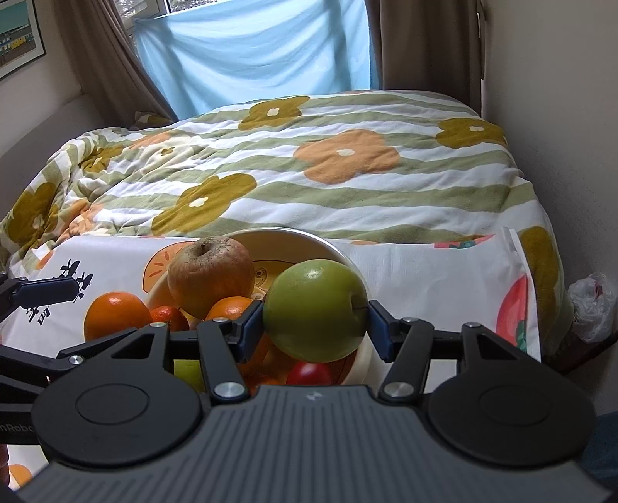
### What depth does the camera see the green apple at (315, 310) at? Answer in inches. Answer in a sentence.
Seen from the camera, the green apple at (315, 310) lies at a depth of 4.5 inches.

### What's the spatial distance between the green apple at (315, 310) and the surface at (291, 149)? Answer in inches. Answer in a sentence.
Between the green apple at (315, 310) and the surface at (291, 149), the distance is 29.7 inches.

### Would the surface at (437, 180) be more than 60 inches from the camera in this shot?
no

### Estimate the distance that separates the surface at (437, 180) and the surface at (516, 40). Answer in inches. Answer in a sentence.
As the crow flies, the surface at (437, 180) to the surface at (516, 40) is 26.2 inches.

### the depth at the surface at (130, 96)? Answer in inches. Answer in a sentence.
In camera coordinates, the surface at (130, 96) has a depth of 53.9 inches.

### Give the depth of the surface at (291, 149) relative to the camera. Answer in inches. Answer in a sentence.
From where the picture was taken, the surface at (291, 149) is about 31.9 inches away.

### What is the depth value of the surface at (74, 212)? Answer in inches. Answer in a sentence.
The range from the camera to the surface at (74, 212) is 32.7 inches.

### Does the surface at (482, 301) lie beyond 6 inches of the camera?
yes

